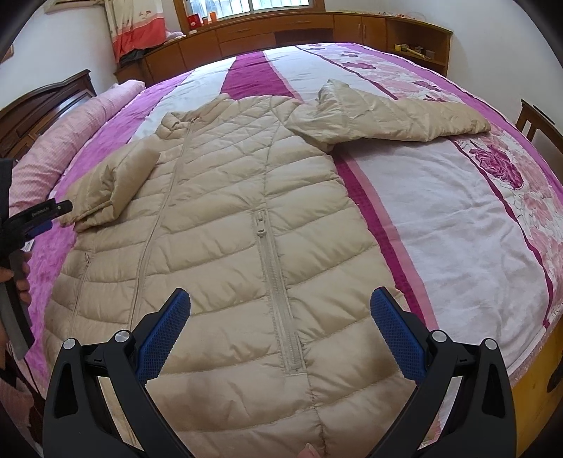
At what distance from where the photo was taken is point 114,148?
482 millimetres

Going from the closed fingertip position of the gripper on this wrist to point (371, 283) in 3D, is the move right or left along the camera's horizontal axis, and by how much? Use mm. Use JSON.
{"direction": "right", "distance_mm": 64}

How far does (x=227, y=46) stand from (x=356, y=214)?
2.231 meters

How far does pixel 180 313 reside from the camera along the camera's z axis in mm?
98

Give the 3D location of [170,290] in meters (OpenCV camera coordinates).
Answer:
(-0.095, 0.052, 0.166)

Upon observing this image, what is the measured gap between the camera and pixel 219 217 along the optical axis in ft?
0.696

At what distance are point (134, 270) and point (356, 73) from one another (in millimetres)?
699

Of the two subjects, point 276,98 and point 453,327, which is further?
point 276,98

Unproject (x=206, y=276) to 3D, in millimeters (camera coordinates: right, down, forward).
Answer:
(-61, 38, 172)

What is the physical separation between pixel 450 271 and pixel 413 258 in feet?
0.138

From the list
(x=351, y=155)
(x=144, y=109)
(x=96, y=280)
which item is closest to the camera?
(x=96, y=280)

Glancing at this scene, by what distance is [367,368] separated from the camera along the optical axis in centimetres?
10.5

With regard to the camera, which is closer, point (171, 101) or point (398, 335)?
point (398, 335)

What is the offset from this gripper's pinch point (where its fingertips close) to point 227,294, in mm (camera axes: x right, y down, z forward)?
(-42, 13, 31)

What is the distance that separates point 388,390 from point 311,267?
0.107m

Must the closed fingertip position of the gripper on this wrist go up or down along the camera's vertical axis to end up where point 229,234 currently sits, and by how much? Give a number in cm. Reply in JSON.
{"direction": "up", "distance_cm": 3.3}

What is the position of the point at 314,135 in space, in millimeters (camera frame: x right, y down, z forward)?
(44, -120, 253)

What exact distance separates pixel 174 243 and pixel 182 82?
109.3 centimetres

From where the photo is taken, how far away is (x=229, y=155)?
0.277 metres

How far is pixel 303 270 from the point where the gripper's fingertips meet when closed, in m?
0.039

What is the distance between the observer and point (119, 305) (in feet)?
0.532

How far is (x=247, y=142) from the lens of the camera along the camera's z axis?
0.944 ft

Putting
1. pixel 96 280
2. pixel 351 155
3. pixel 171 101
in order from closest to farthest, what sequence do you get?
pixel 96 280, pixel 351 155, pixel 171 101

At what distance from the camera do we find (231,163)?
26.5 cm

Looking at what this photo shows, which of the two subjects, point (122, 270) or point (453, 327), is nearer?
point (453, 327)

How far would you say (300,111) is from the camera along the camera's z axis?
0.295 meters

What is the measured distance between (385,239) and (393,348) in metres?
0.133
